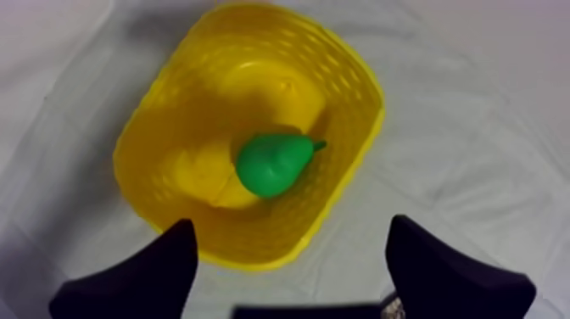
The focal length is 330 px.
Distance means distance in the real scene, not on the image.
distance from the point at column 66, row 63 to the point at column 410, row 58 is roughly 47.7 cm
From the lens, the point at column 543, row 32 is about 42.7 cm away.
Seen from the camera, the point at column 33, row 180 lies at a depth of 36.3 cm.
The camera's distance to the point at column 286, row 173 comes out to 31.7 cm.
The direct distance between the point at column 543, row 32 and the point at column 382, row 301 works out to 54.7 cm.
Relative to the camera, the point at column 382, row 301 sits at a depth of 38.9 cm.
